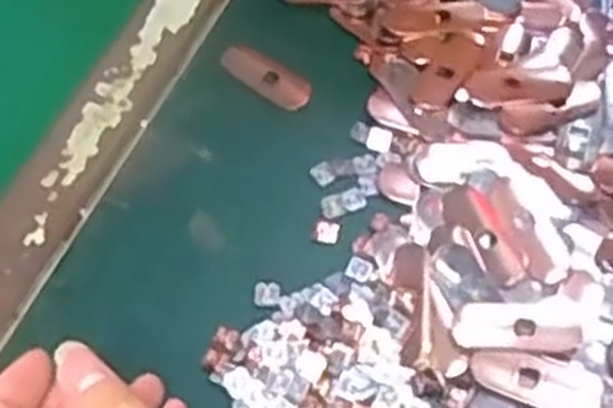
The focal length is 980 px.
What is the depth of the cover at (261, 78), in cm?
48.2
